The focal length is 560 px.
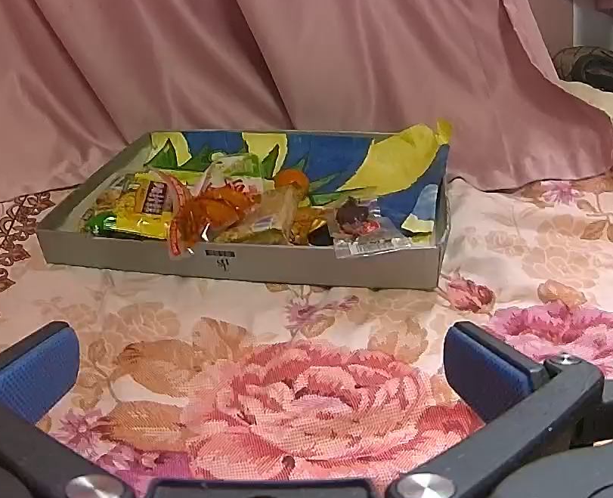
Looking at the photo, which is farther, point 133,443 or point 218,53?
point 218,53

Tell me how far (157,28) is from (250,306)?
0.413 m

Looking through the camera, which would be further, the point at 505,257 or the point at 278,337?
the point at 505,257

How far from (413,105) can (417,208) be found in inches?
8.17

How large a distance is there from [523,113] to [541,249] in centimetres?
22.9

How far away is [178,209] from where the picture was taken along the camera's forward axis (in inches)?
17.95

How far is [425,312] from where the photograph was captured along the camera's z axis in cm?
40.1

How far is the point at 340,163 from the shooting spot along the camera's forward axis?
2.038ft

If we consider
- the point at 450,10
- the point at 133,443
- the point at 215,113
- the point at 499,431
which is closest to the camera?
the point at 499,431

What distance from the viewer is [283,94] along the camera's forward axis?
66.2 centimetres

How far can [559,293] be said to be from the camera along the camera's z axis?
404 millimetres

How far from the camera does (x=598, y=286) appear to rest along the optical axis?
405 mm

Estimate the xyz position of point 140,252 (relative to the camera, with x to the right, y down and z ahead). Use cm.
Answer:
(-13.5, 0.4, 44.8)

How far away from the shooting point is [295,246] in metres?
0.418

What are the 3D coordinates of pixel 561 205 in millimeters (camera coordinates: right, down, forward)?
(242, -36, 496)

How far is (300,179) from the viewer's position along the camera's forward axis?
53.9cm

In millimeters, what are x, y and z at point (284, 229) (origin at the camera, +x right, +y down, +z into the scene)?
(-17, -15, 441)

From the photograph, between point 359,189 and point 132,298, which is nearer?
point 132,298

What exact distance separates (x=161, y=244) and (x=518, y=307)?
28.0cm

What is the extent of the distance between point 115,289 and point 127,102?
32.6 centimetres

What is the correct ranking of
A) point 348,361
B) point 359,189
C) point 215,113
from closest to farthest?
1. point 348,361
2. point 359,189
3. point 215,113

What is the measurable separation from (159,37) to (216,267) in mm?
363

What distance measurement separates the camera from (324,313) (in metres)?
0.405
